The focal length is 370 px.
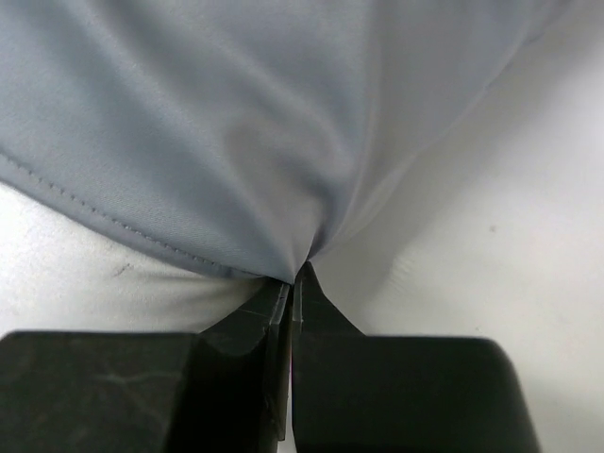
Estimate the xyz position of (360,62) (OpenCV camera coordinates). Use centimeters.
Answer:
(1.6, -5.1, 11.7)

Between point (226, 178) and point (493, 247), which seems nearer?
point (226, 178)

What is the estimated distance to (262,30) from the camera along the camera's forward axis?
0.110 meters

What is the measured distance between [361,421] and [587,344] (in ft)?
0.764

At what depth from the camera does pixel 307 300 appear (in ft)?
0.332

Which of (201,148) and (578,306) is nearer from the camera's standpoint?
(201,148)

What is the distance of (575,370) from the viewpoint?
0.657 feet

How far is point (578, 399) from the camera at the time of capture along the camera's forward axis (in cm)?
19.7

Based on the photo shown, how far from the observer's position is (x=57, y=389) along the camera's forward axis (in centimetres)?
3.1

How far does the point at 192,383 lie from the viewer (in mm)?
33

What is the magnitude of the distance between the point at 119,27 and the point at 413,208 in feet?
0.631

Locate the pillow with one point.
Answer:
[85,275]

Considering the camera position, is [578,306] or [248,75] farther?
[578,306]

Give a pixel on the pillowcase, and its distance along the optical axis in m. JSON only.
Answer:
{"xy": [237, 123], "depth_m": 0.110}

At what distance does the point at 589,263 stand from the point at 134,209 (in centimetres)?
23.7

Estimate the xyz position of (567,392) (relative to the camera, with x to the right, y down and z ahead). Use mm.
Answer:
(140, 91, 199)

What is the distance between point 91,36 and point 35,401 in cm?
9.6

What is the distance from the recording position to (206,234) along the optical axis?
4.43 inches

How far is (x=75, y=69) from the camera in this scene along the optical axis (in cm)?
9.5
